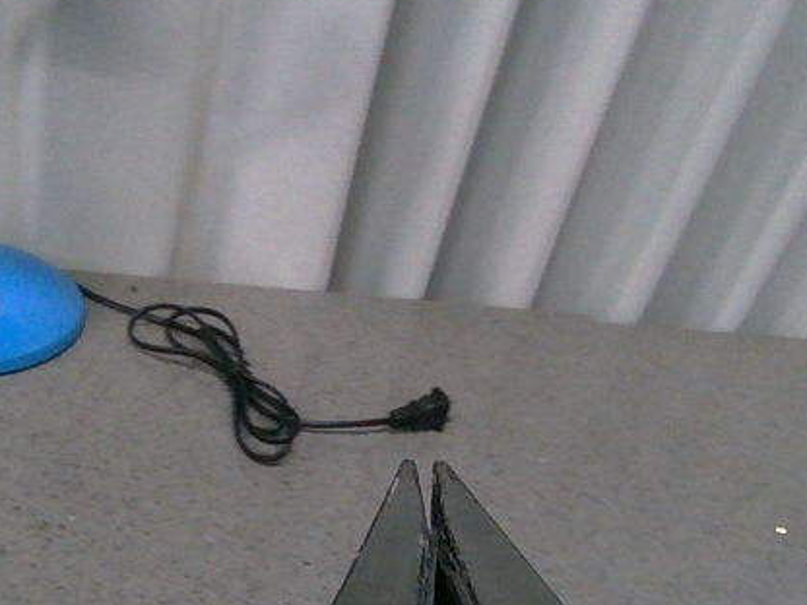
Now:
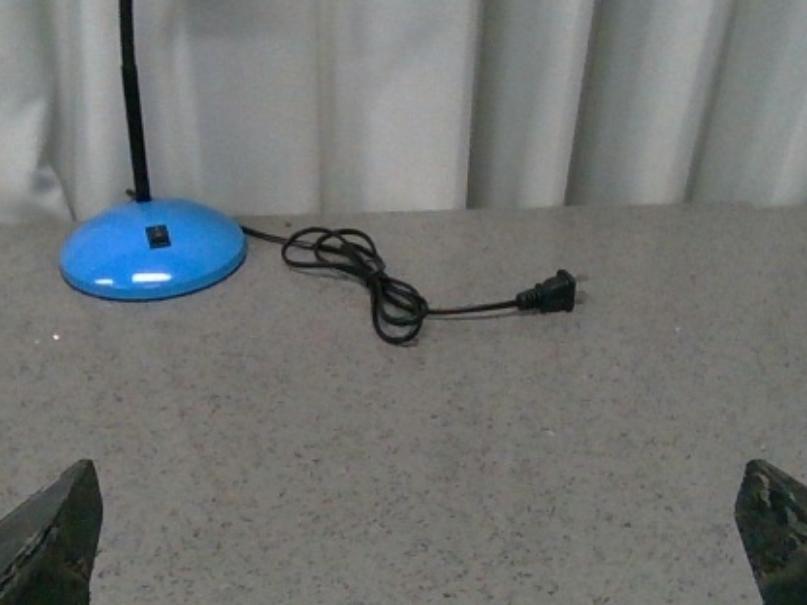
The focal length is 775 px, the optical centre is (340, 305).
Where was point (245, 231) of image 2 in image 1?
[84, 294]
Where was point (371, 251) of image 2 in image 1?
[232, 338]
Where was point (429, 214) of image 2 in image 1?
[290, 294]
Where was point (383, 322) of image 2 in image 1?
[247, 435]
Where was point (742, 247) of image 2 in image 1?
[590, 366]
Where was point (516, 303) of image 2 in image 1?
[390, 421]
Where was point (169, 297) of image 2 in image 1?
out of view
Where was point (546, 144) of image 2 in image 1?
[415, 235]
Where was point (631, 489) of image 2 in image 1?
out of view
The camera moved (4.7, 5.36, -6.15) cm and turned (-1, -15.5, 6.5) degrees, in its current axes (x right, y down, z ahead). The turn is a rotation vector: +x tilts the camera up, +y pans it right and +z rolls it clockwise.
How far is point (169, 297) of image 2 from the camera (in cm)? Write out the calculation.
Same point in image 1: out of view, so can't triangulate
Depth ~ 54.7 cm
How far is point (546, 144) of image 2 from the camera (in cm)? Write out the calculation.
Same point in image 1: (415, 235)
Lens distortion: small
Corrected for the turn = (415, 235) rotated by (1, 15.5, -6.5) degrees = (628, 195)
Parallax in x = 628 - 546 = 82 px
Pixels from centre = 628 - 340 = 288 px
Depth = (focal length * move right - pixels from centre * move ahead) / parallax = (775 * 4.7 - 288 * (-6.15)) / 82 = (3642.5 - (-1771.2)) / 82 = 5413.7 / 82 = 66.0 cm
